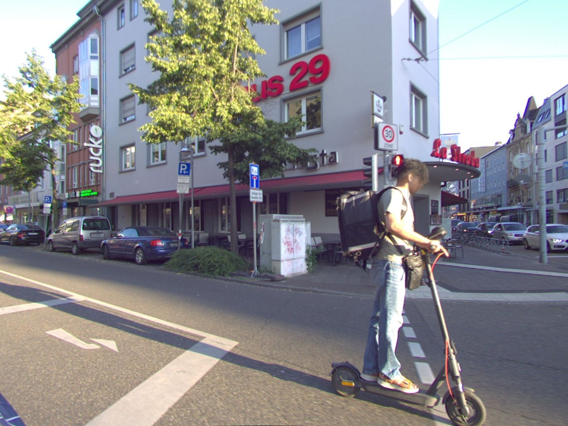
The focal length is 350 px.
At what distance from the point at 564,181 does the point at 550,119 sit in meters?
10.0

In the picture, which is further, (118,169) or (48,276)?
(118,169)

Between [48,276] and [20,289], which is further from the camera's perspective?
[48,276]

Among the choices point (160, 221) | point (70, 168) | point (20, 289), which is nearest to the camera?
point (20, 289)

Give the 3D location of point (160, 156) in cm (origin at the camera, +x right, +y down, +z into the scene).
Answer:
(-716, -318, 2005)

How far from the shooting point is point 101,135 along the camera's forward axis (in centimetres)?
2374

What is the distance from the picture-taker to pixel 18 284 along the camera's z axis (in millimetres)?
8125

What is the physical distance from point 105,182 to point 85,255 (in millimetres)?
8410

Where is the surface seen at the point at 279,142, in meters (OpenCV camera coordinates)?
(-0.15, -2.01, 10.41)

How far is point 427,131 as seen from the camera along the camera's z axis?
1444 centimetres

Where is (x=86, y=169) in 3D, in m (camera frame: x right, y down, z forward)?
(-14.60, -3.13, 25.40)

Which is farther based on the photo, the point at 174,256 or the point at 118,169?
the point at 118,169

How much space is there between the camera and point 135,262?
40.4 feet

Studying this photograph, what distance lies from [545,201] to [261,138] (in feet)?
36.6

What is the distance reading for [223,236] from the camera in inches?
641

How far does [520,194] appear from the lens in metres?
67.2

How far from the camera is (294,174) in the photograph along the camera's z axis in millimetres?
13945

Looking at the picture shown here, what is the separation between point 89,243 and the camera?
52.8ft

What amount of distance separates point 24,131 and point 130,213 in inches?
299

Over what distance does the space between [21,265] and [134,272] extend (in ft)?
17.0

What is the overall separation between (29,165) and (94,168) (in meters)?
4.23

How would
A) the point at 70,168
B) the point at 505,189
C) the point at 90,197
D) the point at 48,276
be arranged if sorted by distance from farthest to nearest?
the point at 505,189 → the point at 70,168 → the point at 90,197 → the point at 48,276

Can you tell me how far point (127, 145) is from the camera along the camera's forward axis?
22.0 metres
